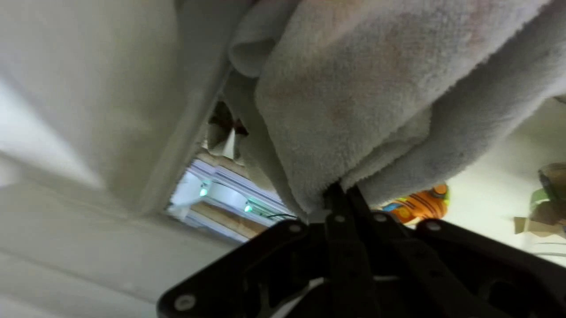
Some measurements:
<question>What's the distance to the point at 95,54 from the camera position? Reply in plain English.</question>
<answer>Maybe 8.4 centimetres.</answer>
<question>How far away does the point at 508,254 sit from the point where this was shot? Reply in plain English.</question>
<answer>10.3 centimetres from the camera.</answer>
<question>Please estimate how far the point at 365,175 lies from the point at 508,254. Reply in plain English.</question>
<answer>About 6.4 centimetres.</answer>
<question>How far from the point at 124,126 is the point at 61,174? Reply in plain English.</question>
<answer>roughly 2.5 centimetres</answer>
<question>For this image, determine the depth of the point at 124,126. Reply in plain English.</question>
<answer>Roughly 11.1 centimetres from the viewpoint.</answer>
